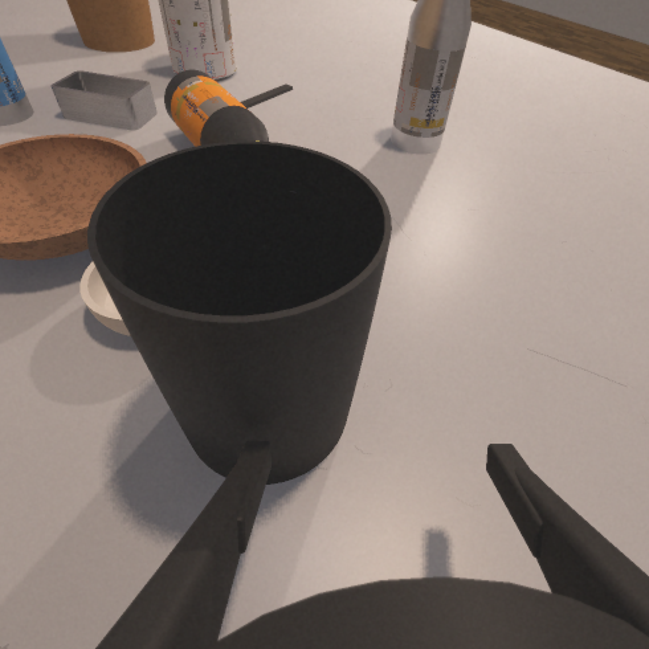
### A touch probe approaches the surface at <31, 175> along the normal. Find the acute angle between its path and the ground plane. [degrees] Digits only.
45

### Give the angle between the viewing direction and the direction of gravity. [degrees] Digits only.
40

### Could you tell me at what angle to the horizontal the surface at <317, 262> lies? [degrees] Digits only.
88

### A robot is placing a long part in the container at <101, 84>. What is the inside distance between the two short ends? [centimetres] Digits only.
6.3

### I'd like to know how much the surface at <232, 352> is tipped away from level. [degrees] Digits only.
89

